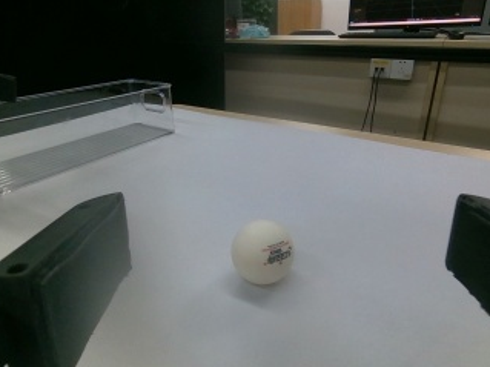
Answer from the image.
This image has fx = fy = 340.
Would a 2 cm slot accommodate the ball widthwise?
no
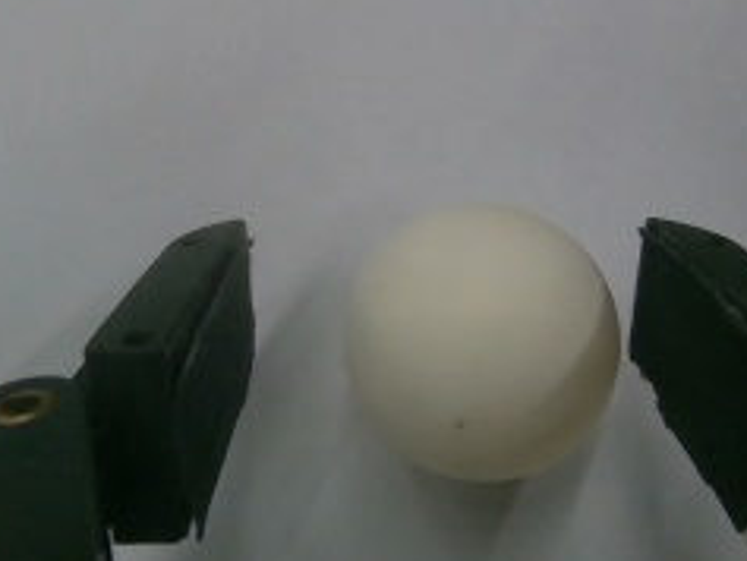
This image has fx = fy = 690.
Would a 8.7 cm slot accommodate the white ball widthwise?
yes
